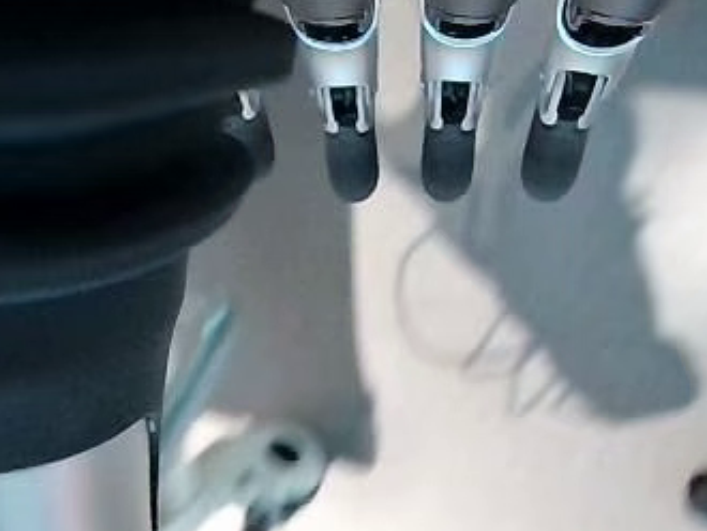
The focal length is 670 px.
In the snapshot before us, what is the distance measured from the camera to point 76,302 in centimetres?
6.5

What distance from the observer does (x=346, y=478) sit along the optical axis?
758mm

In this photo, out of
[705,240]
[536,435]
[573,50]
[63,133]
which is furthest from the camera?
[536,435]

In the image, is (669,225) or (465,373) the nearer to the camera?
(669,225)

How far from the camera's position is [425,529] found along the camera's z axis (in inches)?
28.76

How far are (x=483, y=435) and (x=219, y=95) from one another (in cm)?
65.0

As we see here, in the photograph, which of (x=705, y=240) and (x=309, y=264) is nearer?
(x=705, y=240)

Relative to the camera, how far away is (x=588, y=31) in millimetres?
145

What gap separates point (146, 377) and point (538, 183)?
0.155 metres

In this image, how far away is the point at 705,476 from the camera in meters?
0.580

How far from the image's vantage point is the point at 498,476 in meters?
0.671

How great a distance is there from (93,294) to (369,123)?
5.04 inches

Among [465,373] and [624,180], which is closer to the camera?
[624,180]

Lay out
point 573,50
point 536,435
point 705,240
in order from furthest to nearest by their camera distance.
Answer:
point 536,435, point 705,240, point 573,50

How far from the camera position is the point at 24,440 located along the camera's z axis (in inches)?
2.87

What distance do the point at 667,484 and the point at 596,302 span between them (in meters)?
0.187

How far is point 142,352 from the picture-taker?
0.074m

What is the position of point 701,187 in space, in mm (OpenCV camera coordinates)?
(269, -59, 527)

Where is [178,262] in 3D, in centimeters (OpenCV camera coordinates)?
(-1.8, 0.0, 7.1)

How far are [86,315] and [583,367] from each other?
0.593 meters

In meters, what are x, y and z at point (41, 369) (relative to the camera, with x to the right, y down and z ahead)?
(-0.031, 0.010, 0.067)

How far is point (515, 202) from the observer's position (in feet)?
1.944

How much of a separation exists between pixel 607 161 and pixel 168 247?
54.6 centimetres
